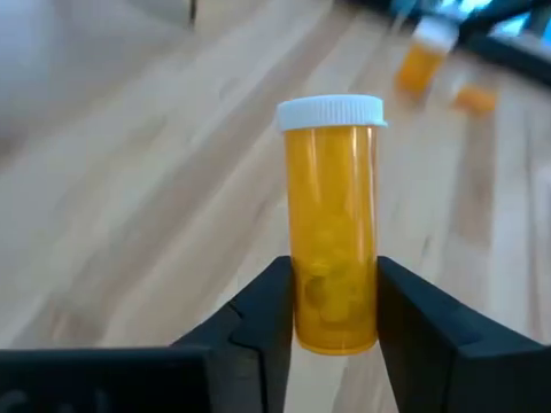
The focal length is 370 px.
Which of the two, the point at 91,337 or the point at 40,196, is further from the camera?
the point at 40,196

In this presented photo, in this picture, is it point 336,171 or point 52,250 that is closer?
point 336,171

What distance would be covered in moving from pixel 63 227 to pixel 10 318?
0.198 feet

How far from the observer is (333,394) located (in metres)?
0.212

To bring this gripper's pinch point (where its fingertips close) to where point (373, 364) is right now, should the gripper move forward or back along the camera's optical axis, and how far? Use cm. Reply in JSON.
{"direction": "forward", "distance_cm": 11.8}

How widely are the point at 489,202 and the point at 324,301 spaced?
320mm

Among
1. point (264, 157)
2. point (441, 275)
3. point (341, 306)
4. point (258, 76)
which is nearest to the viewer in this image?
point (341, 306)

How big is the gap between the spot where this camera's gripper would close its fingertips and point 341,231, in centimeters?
2.3

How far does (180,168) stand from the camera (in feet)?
0.959

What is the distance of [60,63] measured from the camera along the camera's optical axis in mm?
337

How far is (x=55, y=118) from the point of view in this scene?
11.71 inches

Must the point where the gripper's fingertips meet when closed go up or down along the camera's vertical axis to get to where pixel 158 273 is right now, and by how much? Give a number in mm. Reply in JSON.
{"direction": "down", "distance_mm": 22}

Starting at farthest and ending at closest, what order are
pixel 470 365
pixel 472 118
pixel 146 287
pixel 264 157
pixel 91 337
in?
pixel 472 118, pixel 264 157, pixel 146 287, pixel 91 337, pixel 470 365

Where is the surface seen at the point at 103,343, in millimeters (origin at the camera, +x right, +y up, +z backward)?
(-93, -75, -206)

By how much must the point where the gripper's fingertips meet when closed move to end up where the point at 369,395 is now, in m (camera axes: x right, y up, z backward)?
(0.039, -0.092, -0.107)

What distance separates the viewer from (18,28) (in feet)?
1.165

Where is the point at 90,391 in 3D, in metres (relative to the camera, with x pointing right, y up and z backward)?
(-0.018, -0.019, -0.038)

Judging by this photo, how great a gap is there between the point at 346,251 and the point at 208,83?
1.033 ft

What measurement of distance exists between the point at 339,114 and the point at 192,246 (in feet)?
0.609

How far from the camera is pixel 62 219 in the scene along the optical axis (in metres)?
0.246

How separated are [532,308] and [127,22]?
466 millimetres

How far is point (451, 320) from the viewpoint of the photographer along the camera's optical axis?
0.213ft

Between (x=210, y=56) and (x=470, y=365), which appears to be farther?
(x=210, y=56)

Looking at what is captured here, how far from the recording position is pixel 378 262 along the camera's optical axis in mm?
99

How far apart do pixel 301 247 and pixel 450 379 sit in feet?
0.152

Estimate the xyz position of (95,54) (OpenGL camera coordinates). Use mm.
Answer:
(-167, 142, -356)

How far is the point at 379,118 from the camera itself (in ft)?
0.304
